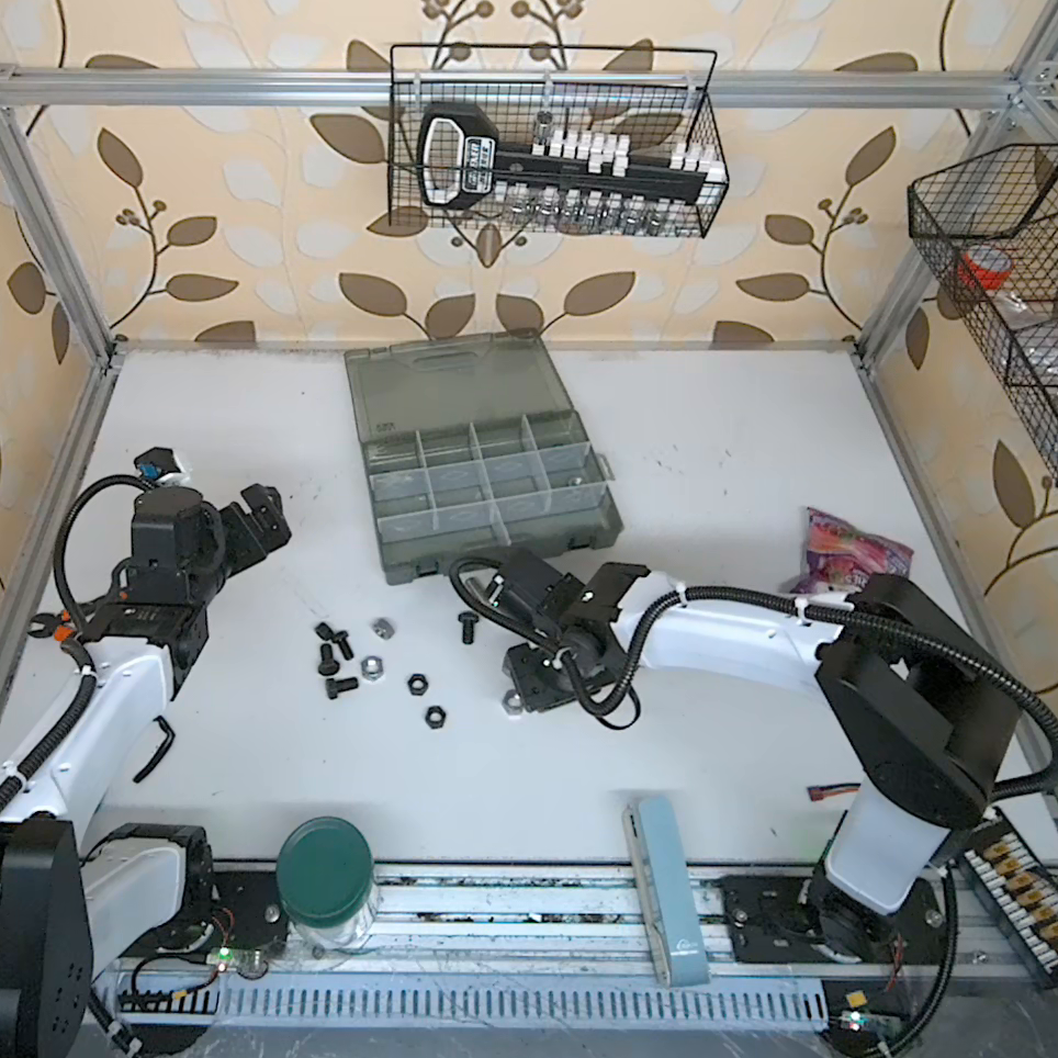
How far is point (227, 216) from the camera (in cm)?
108.4
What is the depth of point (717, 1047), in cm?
69.6
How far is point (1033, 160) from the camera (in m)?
0.93
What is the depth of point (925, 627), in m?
0.49
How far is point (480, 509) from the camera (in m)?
1.01
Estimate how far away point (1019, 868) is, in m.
0.76
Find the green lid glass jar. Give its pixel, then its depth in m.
(325, 870), 0.686 m
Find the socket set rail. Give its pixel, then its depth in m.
(553, 180), 0.858 m
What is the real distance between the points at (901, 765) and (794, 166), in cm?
78.9
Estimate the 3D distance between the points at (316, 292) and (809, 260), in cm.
70.6
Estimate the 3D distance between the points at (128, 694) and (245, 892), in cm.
34.1
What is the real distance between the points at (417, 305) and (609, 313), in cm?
28.9
